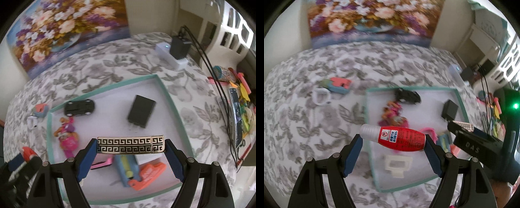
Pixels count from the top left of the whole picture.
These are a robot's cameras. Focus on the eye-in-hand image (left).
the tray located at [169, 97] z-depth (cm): 18.3
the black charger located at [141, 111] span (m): 0.054
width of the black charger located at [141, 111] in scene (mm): 38
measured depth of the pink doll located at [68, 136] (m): 0.165
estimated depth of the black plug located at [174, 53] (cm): 21.6
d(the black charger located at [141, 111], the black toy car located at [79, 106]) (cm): 13.2
